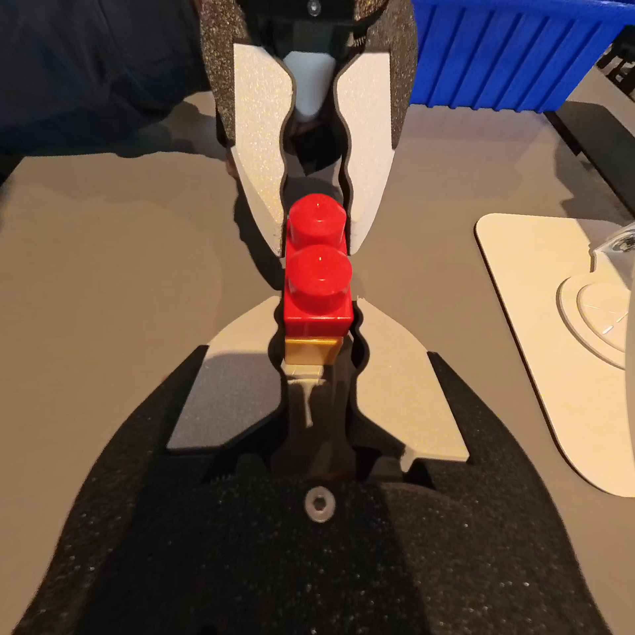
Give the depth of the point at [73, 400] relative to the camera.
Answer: Around 6.0 in
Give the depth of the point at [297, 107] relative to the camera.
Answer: Around 6.1 in
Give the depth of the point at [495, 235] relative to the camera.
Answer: Around 9.5 in
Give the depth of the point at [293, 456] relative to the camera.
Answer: Around 5.9 in
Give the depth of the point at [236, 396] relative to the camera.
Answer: Around 3.0 in
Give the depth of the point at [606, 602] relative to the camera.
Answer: Around 5.2 in
